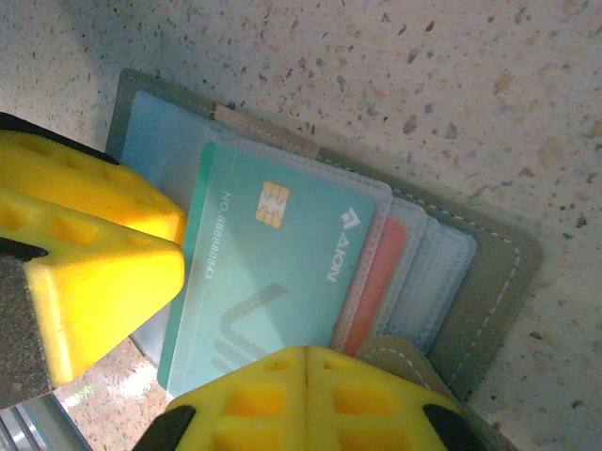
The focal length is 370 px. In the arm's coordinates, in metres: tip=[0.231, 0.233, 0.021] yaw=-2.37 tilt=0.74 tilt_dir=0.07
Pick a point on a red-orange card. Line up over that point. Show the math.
Red-orange card: pixel (372, 282)
Going straight down, the gripper lands at: (333, 351)
Gap right in the image ≈ 0.017 m
Gap up in the image ≈ 0.022 m
Image right, in the arm's axes = (cos(yaw), sin(yaw)) = (cos(-2.37), sin(-2.37)) = (-0.717, -0.697)
Image up, in the arm's axes = (-sin(yaw), cos(yaw)) = (0.697, -0.717)
Move = gap right × image right + gap up × image up = 0.017 × (-0.717, -0.697) + 0.022 × (0.697, -0.717) = (0.003, -0.028) m
Goal = tip + move = (0.231, 0.233) + (0.003, -0.028) = (0.234, 0.205) m
Length of the move = √(0.003² + (-0.028)²) = 0.028 m
Lined up already (within 0.02 m)? 0.028 ≥ 0.02, so no
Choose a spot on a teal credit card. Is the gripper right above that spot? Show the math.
Teal credit card: pixel (273, 272)
Going straight down, the gripper lands at: (333, 351)
Gap right in the image ≈ -0.010 m
Gap up in the image ≈ 0.023 m
Image right, in the arm's axes = (cos(yaw), sin(yaw)) = (cos(-2.37), sin(-2.37)) = (-0.717, -0.697)
Image up, in the arm's axes = (-sin(yaw), cos(yaw)) = (0.697, -0.717)
Move = gap right × image right + gap up × image up = -0.010 × (-0.717, -0.697) + 0.023 × (0.697, -0.717) = (0.023, -0.010) m
Goal = tip + move = (0.231, 0.233) + (0.023, -0.010) = (0.254, 0.223) m
Length of the move = √(0.023² + (-0.010)²) = 0.025 m
Lined up (within 0.02 m)? 0.025 ≥ 0.02, so no
